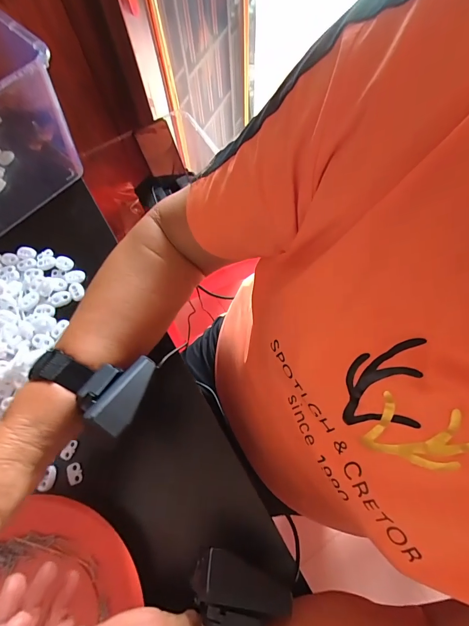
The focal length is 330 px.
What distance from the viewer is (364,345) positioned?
205mm

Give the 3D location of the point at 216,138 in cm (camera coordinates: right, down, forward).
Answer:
(-5.4, -51.6, 97.7)

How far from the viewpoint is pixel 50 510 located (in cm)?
29.2

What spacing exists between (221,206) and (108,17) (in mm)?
506

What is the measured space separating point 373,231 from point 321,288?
4.9 cm

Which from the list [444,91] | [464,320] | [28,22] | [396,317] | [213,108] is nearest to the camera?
[444,91]

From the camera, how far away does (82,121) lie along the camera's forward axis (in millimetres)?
669

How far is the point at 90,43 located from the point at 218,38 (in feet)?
1.07

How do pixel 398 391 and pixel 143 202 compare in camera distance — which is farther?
pixel 143 202

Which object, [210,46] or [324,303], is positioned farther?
[210,46]

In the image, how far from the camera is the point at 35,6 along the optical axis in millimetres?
510

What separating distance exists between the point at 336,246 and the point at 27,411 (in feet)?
0.76

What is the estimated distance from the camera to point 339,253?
0.642 ft

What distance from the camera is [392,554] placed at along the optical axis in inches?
8.63

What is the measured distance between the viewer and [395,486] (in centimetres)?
21.0

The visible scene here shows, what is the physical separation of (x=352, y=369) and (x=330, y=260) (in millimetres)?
71

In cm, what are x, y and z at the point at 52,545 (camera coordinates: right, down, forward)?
(-16.3, 20.9, 29.7)

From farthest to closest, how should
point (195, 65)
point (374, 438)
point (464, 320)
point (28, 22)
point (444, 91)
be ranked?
point (195, 65) → point (28, 22) → point (374, 438) → point (464, 320) → point (444, 91)

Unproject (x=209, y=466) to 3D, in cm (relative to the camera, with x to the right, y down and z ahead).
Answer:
(-2.9, 17.4, 37.5)

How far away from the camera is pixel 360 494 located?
22.5 cm

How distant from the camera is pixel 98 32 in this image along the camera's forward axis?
1.805ft

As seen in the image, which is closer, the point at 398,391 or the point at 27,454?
the point at 398,391

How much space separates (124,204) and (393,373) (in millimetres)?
683
